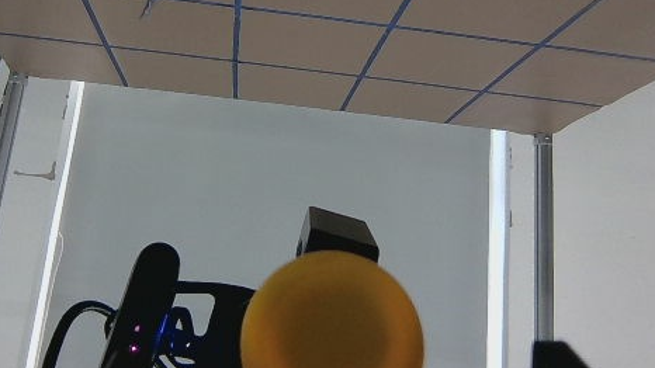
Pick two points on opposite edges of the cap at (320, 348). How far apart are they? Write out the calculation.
Physical span: about 4.7 cm
Edges: (241, 348), (423, 348)
Apparent span = 423 - 241 = 182 px
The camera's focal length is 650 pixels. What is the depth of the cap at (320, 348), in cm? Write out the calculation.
Distance = focal length * physical span / apparent span = 650 * 4.7 / 182 = 16.8 cm
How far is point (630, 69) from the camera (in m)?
1.083
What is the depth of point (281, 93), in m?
1.372
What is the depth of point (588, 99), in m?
1.242
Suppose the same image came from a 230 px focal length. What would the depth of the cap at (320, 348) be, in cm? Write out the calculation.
Distance = focal length * physical span / apparent span = 230 * 4.7 / 182 = 5.9 cm
